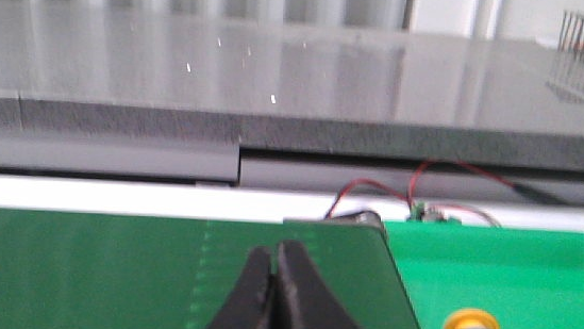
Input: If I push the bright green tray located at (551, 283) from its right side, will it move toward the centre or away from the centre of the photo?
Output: toward the centre
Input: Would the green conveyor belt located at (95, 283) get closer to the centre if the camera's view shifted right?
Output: no
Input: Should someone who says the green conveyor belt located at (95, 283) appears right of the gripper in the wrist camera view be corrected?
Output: yes
